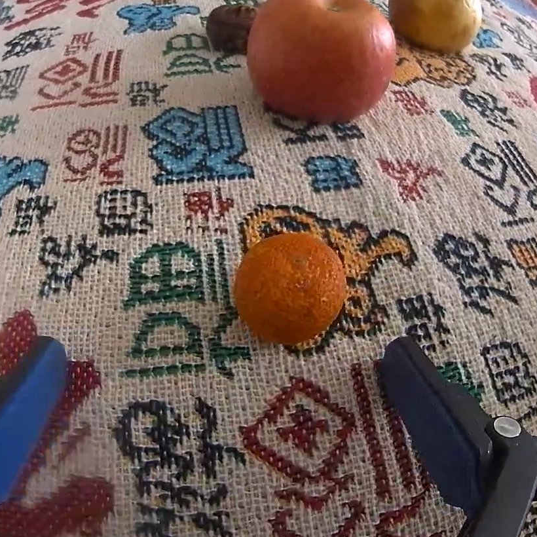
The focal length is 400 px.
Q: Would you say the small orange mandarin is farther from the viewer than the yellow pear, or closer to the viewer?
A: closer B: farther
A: A
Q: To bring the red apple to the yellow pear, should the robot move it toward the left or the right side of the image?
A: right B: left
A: A
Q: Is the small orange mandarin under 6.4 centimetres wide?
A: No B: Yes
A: B
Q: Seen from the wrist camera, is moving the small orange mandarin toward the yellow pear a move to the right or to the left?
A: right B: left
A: A
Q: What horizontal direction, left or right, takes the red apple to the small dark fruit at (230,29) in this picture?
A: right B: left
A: B
